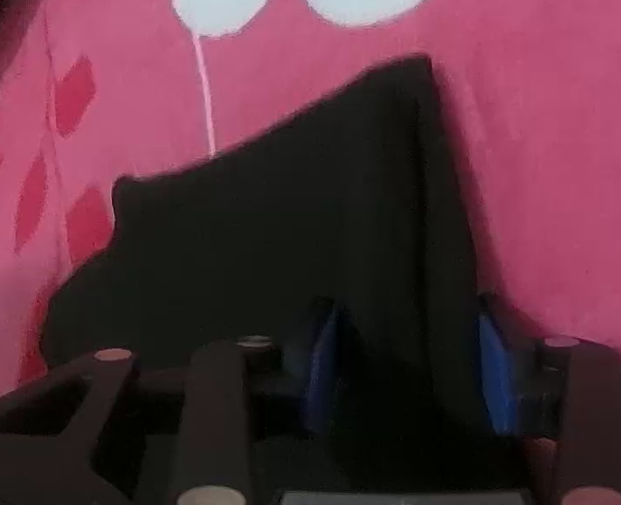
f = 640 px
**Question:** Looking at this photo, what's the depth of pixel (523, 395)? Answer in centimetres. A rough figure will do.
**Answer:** 9 cm

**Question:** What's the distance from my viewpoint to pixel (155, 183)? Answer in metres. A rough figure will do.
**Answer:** 0.24 m

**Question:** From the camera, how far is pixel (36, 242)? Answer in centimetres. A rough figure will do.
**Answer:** 35 cm

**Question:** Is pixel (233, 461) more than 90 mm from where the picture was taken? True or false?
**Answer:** false

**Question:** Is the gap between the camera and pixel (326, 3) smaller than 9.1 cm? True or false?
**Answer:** false

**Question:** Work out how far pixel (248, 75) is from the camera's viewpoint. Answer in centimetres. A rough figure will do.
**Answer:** 24 cm

